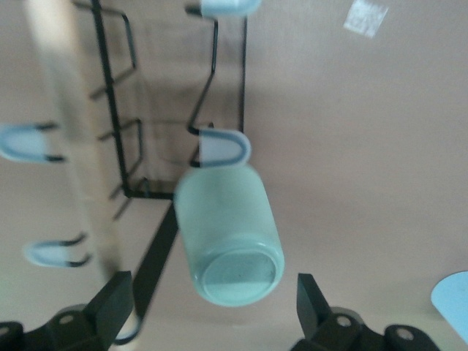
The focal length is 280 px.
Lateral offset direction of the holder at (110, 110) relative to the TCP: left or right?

left

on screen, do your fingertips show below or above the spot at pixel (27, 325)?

above

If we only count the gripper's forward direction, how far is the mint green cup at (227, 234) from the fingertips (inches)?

about 0.4 in

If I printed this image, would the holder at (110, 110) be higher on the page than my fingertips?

yes

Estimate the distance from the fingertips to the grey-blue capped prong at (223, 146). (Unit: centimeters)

about 7.9 cm

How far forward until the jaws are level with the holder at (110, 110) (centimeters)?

about 13.3 cm

